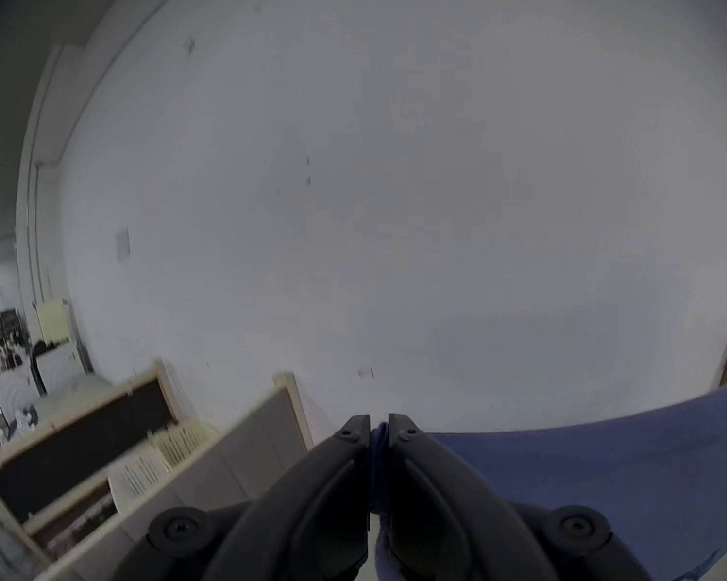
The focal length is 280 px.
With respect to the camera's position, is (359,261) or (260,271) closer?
(359,261)

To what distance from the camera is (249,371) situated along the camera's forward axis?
0.937 meters

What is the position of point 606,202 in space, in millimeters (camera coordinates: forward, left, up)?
(454, -558, 215)

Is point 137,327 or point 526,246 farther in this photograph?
point 137,327

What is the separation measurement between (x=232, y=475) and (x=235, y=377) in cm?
47.8

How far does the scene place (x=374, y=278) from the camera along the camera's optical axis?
696 millimetres

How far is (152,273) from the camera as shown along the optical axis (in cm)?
106.0

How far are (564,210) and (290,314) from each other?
2.564 ft

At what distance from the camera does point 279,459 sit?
0.716 meters

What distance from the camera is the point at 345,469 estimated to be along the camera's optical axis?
0.234ft

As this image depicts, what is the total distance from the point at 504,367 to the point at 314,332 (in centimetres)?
53.4

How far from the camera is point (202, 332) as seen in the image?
0.991m

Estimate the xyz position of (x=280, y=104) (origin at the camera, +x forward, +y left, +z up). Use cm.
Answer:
(67.6, 24.9, 54.9)

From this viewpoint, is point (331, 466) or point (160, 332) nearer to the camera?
point (331, 466)

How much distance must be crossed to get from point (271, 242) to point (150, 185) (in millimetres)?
795

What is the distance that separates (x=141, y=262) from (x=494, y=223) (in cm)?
149.5

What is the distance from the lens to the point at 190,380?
1112mm

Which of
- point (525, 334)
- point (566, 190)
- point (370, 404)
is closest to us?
point (566, 190)

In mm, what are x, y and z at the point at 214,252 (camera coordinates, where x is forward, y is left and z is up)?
(877, 521, 136)

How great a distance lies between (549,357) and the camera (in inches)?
22.74

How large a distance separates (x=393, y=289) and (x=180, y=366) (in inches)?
44.05

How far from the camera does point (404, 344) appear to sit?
0.707m

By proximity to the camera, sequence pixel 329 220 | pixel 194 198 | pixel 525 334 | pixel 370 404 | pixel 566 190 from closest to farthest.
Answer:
1. pixel 566 190
2. pixel 525 334
3. pixel 329 220
4. pixel 370 404
5. pixel 194 198
